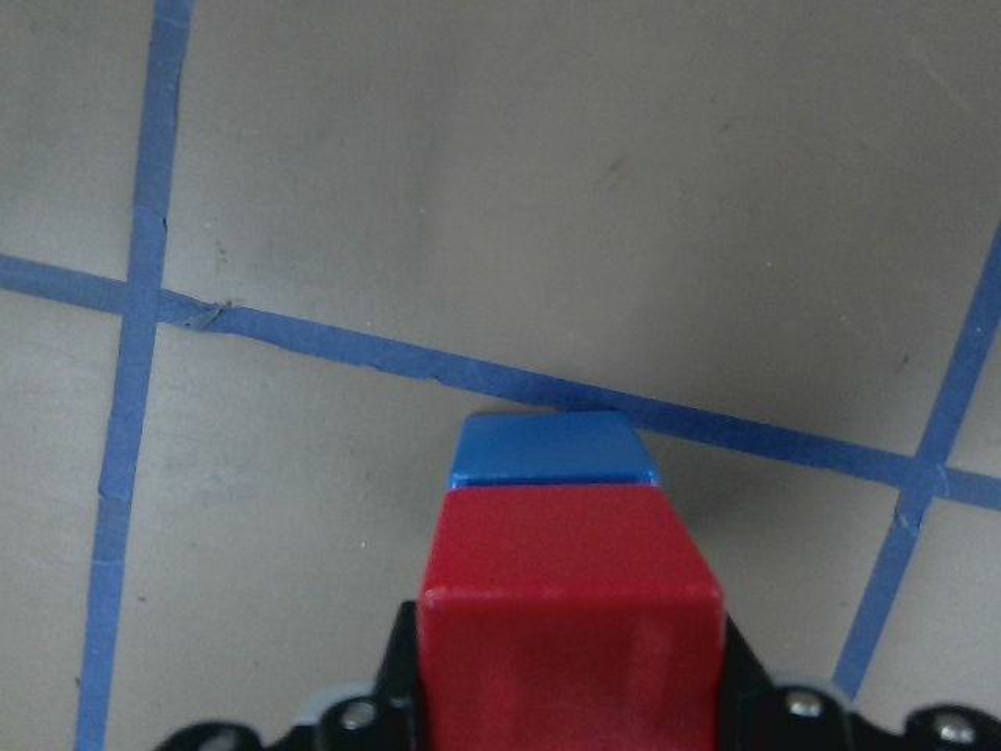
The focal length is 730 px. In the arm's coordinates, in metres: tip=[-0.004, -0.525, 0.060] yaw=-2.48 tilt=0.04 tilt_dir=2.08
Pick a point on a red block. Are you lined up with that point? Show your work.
Red block: pixel (570, 601)
Spot straight below the gripper: (557, 637)
Offset right in the image ≈ 0.000 m
Offset up in the image ≈ 0.025 m
Image right, in the arm's axes = (cos(yaw), sin(yaw)) = (cos(-2.48), sin(-2.48)) = (-0.789, -0.614)
Image up, in the arm's axes = (-sin(yaw), cos(yaw)) = (0.614, -0.789)
Move = offset right × image right + offset up × image up = 0.000 × (-0.789, -0.614) + 0.025 × (0.614, -0.789) = (0.015, -0.020) m
Goal = tip + move = (-0.004, -0.525) + (0.015, -0.020) = (0.011, -0.545) m
Length of the move = √(0.015² + (-0.020)²) = 0.025 m
Lined up (within 0.02 m)? 0.025 ≥ 0.02, so no
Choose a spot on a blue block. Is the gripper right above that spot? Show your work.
Blue block: pixel (551, 451)
Spot straight below the gripper: (557, 637)
Offset right in the image ≈ 0.000 m
Offset up in the image ≈ 0.036 m
Image right, in the arm's axes = (cos(yaw), sin(yaw)) = (cos(-2.48), sin(-2.48)) = (-0.789, -0.614)
Image up, in the arm's axes = (-sin(yaw), cos(yaw)) = (0.614, -0.789)
Move = offset right × image right + offset up × image up = 0.000 × (-0.789, -0.614) + 0.036 × (0.614, -0.789) = (0.022, -0.028) m
Goal = tip + move = (-0.004, -0.525) + (0.022, -0.028) = (0.018, -0.553) m
Length of the move = √(0.022² + (-0.028)²) = 0.036 m
Lined up (within 0.02 m)? 0.036 ≥ 0.02, so no
